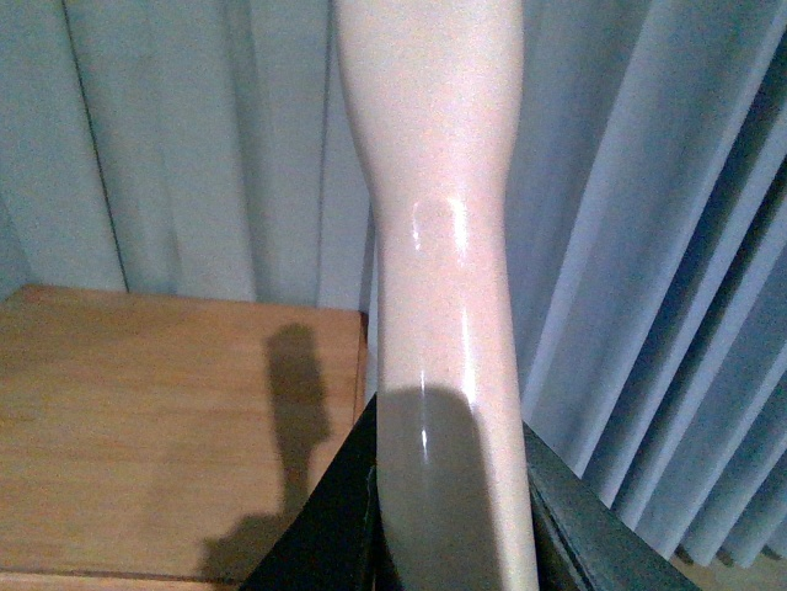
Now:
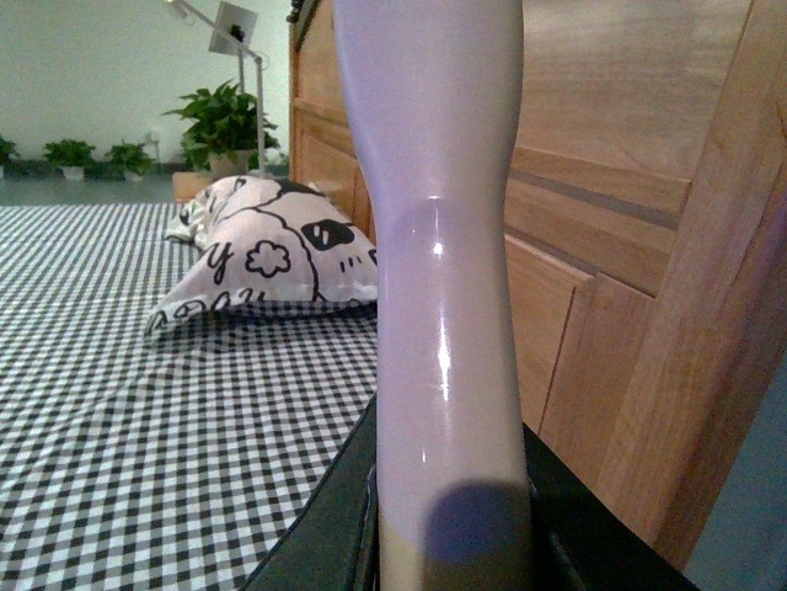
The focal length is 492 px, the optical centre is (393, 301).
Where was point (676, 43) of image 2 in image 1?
out of view
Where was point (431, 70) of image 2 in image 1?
moved
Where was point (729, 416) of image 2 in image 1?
out of view
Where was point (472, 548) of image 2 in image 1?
moved
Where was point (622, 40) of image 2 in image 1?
out of view
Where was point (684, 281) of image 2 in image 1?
out of view
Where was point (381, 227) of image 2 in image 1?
moved
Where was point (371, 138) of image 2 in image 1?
moved
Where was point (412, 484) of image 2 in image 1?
moved
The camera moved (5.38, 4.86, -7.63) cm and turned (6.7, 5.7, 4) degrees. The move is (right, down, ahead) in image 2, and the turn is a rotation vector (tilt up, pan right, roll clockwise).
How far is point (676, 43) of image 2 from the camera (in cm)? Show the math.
Same point in image 1: out of view, so can't triangulate
Estimated depth ≈ 34.2 cm
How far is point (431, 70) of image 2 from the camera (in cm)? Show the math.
Same point in image 1: it moved, so can't triangulate
Estimated depth ≈ 9.3 cm
